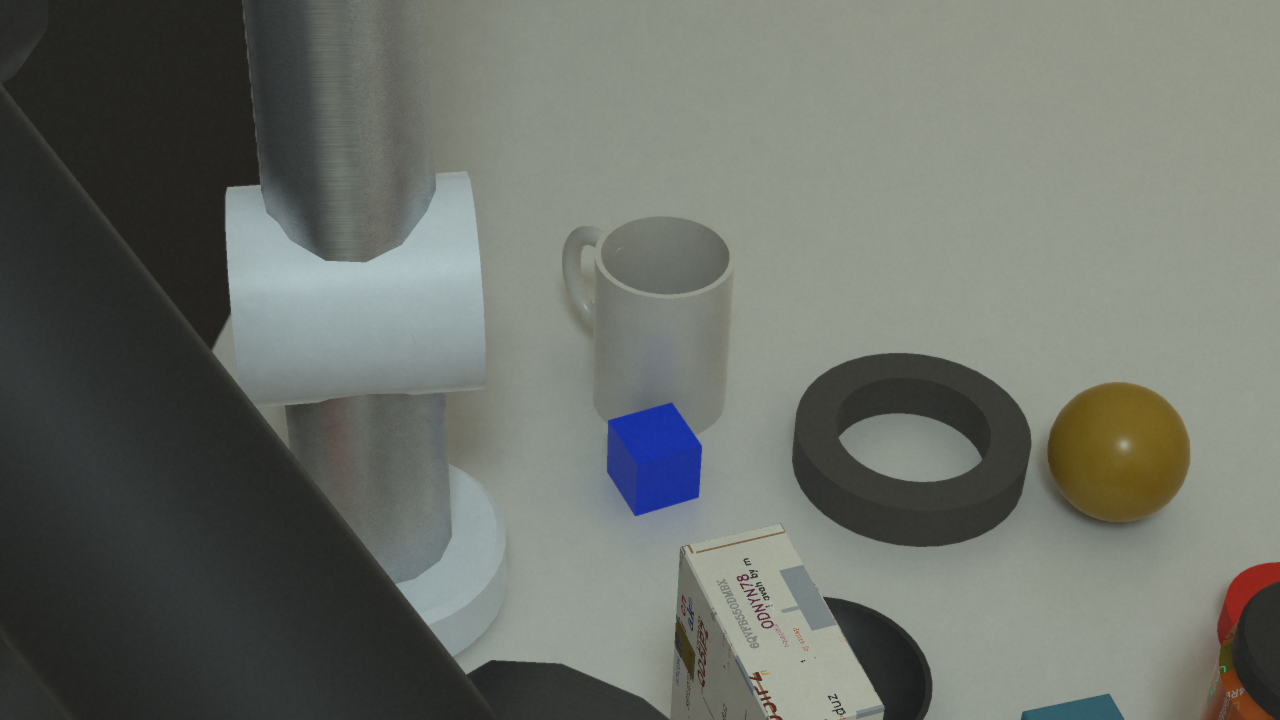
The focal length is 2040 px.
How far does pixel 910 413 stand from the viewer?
104.1cm

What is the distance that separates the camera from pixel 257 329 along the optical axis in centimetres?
78.1

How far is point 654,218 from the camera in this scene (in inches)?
39.83

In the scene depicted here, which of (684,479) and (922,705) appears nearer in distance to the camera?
(922,705)

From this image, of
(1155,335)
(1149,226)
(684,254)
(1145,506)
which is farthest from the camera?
(1149,226)

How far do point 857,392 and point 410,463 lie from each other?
0.872 feet

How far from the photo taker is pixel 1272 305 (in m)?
1.118

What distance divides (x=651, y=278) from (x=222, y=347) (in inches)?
9.01

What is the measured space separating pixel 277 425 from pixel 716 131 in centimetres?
35.6

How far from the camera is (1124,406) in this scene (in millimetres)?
949

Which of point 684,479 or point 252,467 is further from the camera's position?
point 684,479

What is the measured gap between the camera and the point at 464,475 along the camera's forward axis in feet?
3.106

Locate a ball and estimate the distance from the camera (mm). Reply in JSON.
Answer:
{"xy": [1118, 452], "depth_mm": 941}

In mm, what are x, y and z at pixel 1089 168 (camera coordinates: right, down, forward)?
(268, -114, 1215)

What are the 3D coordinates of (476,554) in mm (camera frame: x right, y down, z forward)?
(-73, 87, 908)

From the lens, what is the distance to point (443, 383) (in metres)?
0.814

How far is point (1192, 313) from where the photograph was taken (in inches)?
43.74

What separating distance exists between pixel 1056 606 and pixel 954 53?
48.3 cm

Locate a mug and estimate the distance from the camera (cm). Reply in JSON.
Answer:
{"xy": [653, 328], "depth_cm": 97.4}
